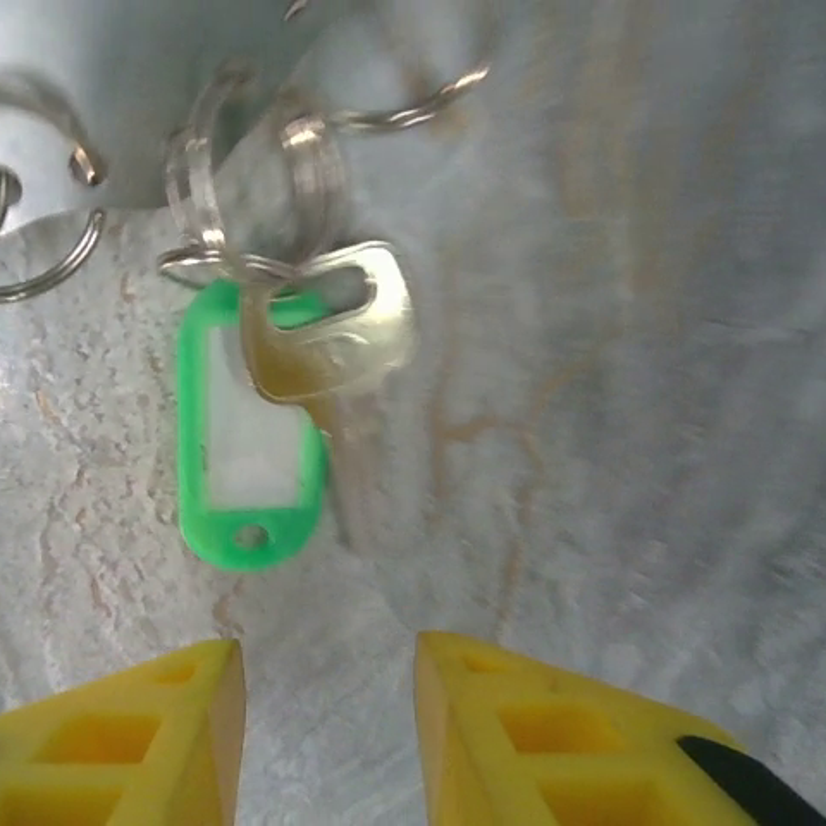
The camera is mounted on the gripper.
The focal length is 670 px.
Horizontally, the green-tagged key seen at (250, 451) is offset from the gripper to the left.
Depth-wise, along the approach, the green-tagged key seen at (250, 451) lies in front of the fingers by 0.02 meters.
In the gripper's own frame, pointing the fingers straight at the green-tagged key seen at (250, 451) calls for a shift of 0.01 meters left and 0.02 meters up.
